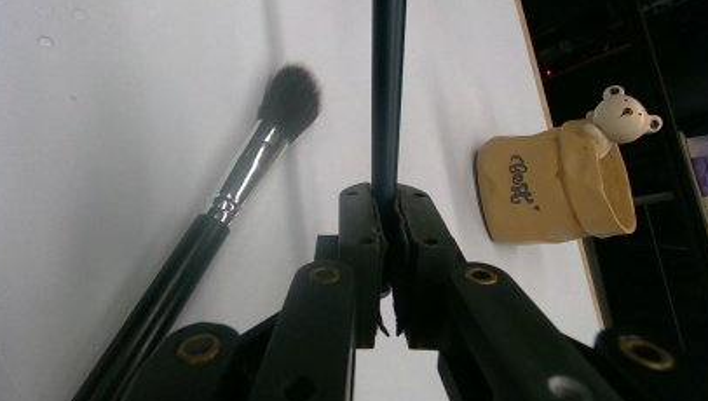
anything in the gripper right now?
Yes, it's gripping a thin dark rod between its jaws.
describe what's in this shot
A black gripper holds a thin dark rod over a white surface, with a makeup brush on the left and a tan holder with a small bear on the right.
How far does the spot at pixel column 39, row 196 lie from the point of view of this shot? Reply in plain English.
The spot at pixel column 39, row 196 sits about 4.0 in away.
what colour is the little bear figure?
The bear is an off-white cream colour.
